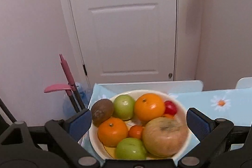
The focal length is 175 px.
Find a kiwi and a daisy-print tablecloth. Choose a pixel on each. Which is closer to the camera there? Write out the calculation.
Kiwi: at (102, 112), depth ~ 30.3 cm
Daisy-print tablecloth: at (245, 113), depth ~ 35.8 cm
Compare the depths: 30.3 < 35.8
Closer: kiwi
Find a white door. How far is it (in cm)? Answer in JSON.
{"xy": [122, 3], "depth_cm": 113.9}
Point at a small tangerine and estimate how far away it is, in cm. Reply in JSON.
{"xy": [136, 131], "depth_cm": 30.4}
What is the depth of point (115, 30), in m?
1.25
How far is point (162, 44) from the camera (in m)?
1.31
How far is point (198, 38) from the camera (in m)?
1.27
